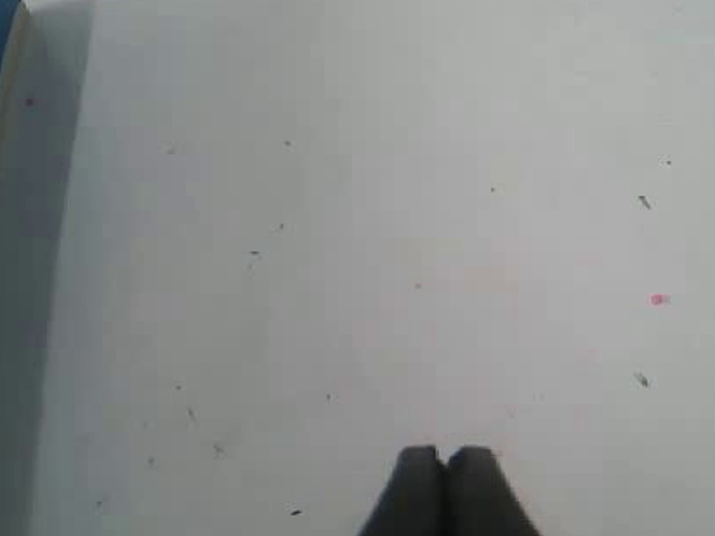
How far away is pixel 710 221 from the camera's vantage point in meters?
0.272

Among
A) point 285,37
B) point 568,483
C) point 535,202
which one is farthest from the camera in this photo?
point 285,37

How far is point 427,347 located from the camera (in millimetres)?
262

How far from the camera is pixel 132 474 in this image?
262mm

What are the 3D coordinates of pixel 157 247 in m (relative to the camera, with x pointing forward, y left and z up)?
(0.326, 0.074, 0.008)

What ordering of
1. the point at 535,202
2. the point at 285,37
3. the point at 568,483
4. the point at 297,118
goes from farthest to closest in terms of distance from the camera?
the point at 285,37, the point at 297,118, the point at 535,202, the point at 568,483

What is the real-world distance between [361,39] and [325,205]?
0.369 ft

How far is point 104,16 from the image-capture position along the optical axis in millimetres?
464

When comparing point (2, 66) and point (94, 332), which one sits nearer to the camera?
point (94, 332)

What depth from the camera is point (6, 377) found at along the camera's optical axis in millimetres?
298

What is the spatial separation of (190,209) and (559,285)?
14.9 centimetres

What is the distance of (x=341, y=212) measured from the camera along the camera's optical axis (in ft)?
1.034

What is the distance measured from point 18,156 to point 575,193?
242 millimetres

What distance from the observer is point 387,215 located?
0.308 meters

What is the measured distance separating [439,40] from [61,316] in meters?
0.196

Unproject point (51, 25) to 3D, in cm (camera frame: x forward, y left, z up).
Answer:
(46.9, 15.9, 12.7)

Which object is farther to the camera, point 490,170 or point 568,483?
point 490,170

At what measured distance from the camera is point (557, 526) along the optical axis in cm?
21.3

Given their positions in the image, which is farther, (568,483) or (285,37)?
(285,37)

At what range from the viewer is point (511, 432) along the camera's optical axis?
234mm

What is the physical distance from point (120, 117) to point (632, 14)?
0.229 metres

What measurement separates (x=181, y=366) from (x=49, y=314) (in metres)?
0.061

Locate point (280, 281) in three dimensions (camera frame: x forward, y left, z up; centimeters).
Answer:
(29.8, 2.6, -0.5)
